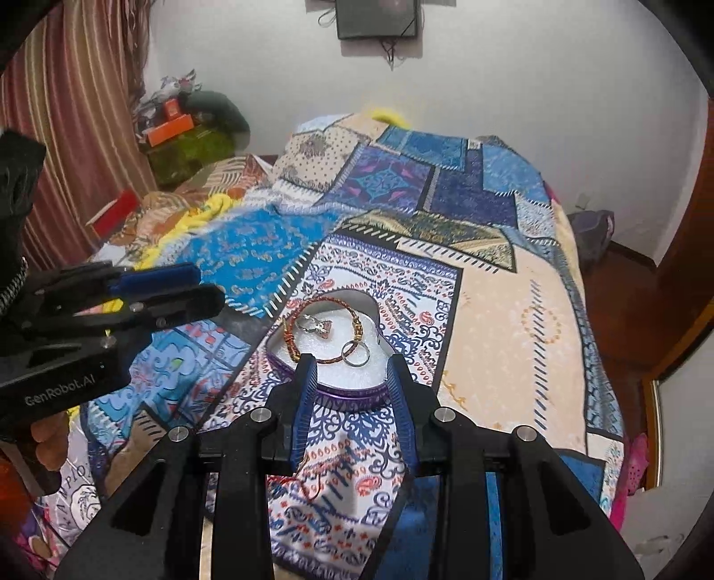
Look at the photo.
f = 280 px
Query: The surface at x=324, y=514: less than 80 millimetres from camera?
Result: no
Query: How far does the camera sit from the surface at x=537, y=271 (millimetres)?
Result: Roughly 313 millimetres.
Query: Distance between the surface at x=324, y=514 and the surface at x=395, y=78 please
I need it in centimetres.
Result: Approximately 156.3 centimetres.
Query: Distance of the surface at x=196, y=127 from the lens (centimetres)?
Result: The surface at x=196, y=127 sits about 122.2 centimetres away.
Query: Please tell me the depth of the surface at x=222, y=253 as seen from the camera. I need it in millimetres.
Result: I'd say 344 millimetres.
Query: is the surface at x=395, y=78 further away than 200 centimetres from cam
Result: no
